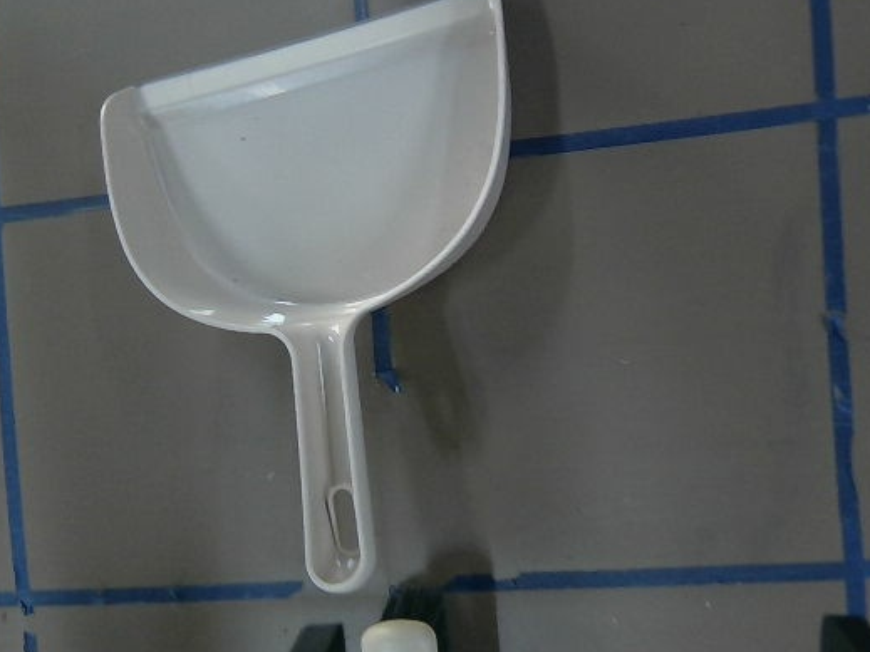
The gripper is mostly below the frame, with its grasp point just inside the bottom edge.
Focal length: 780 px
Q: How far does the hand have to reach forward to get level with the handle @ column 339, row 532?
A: Something like 24.5 cm.
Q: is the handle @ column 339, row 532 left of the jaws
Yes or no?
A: yes
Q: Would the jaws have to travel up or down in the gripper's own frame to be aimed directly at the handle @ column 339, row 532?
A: Go down.
